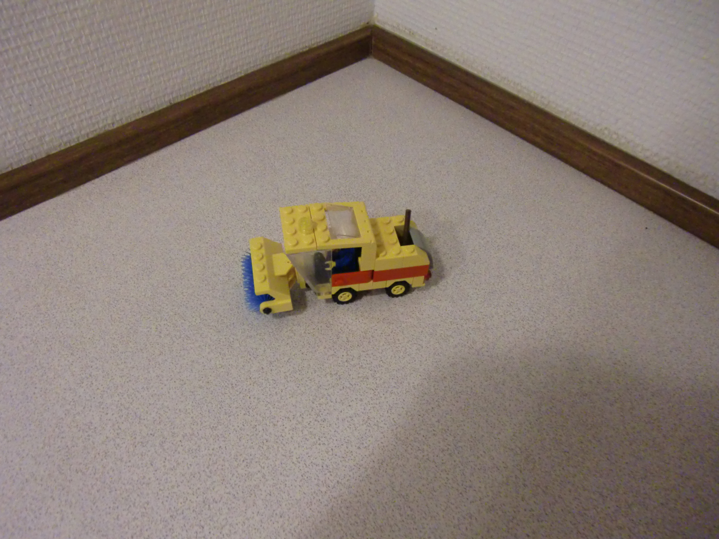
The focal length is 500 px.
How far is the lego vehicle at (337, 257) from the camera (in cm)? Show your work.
Edges: (242, 264), (424, 240)
Real span ≈ 10.5 cm
Apparent span = √((424 − 242)² + (264 − 240)²) = 184 px
Depth = focal length × real span ÷ apparent span = 500 × 10.5 ÷ 184 = 28.5 cm
